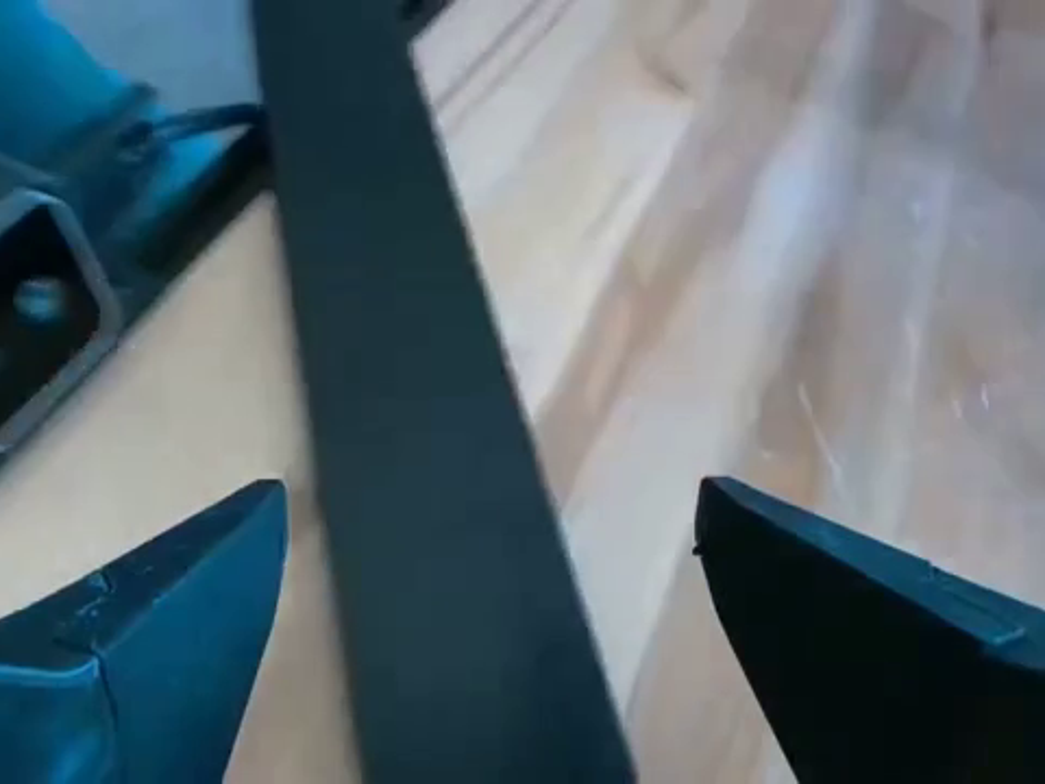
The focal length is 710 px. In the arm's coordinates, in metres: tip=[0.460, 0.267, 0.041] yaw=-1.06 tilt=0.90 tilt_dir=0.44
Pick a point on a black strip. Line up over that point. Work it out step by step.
Black strip: at (482, 697)
Going straight down, the gripper lands at: (461, 590)
Offset right in the picture ~ 0.004 m
Offset up in the picture ~ -0.021 m
Picture right, in the arm's axes = (cos(yaw), sin(yaw)) = (cos(-1.06), sin(-1.06)) = (0.489, -0.872)
Picture up, in the arm's axes = (-sin(yaw), cos(yaw)) = (0.872, 0.489)
Move = offset right * picture right + offset up * picture up = 0.004 * (0.489, -0.872) + (-0.021) * (0.872, 0.489) = (-0.016, -0.014) m
Goal = tip + move = (0.460, 0.267) + (-0.016, -0.014) = (0.444, 0.253) m
Length of the move = sqrt((-0.016)**2 + (-0.014)**2) = 0.021 m
Lined up to begin with (within 0.02 m)? 0.021 >= 0.02, so no
